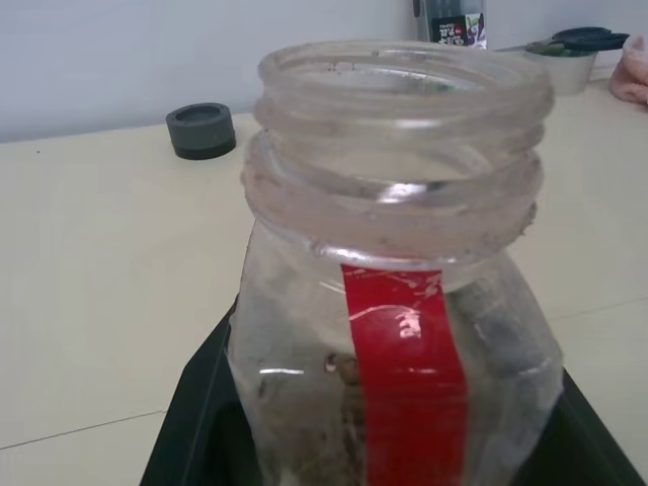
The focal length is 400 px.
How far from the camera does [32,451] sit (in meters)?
0.175

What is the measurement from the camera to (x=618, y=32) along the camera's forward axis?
559 mm

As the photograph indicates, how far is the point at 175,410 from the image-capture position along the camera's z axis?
0.063m

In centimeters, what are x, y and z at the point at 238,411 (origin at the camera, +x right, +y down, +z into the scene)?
(-1.3, 2.6, 6.2)

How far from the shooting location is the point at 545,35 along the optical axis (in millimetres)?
539

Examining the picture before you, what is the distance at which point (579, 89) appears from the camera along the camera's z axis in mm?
501

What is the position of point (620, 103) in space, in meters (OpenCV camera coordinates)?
(0.349, -0.168, 0.470)

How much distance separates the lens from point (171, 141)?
0.405 metres

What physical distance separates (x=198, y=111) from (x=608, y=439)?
439 mm

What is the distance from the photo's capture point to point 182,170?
0.386 metres

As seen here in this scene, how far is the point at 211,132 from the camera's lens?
397 mm

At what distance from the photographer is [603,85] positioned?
1.719 ft

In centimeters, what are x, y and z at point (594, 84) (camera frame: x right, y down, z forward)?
(35.9, -21.4, 52.8)
